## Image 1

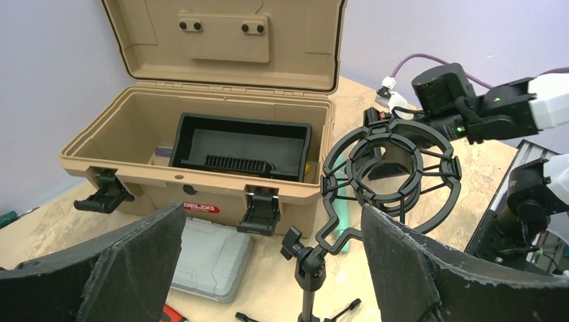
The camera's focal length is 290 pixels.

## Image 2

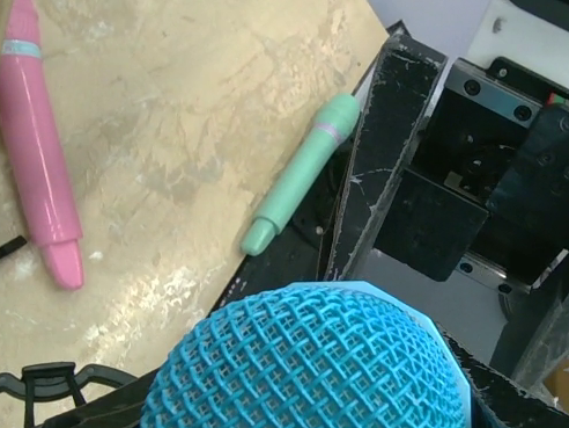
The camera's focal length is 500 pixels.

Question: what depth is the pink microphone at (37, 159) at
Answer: ~37.9 centimeters

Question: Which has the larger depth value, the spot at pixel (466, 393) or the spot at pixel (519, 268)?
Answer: The spot at pixel (519, 268)

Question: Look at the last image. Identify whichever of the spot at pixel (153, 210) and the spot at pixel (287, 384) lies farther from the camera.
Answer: The spot at pixel (153, 210)

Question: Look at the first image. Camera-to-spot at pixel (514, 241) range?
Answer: ~51.6 centimeters

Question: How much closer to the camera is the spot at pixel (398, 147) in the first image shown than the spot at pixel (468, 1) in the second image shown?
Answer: 44.9 centimeters

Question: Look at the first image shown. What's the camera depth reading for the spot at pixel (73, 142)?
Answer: ~49.7 centimeters

